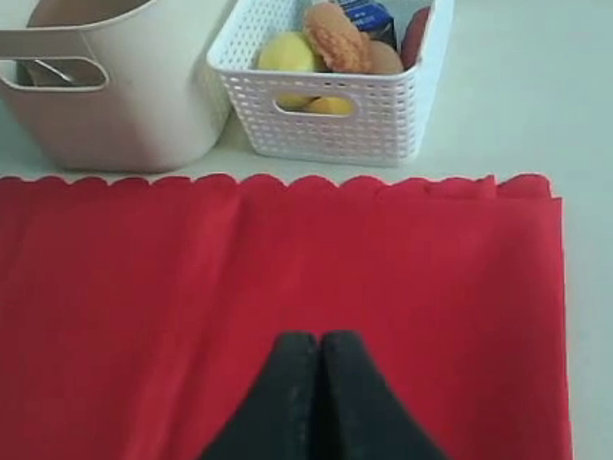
The point at <440, 139> appears at a camera distance of 509 mm.
Of the two, the point at <338, 456> and the point at <52, 185>, the farther is the point at <52, 185>.
The segment joining the point at <6, 446> and the point at <533, 89> has a length of 426 mm.
From the viewpoint of this photo, the point at <533, 89> is 527 mm away.
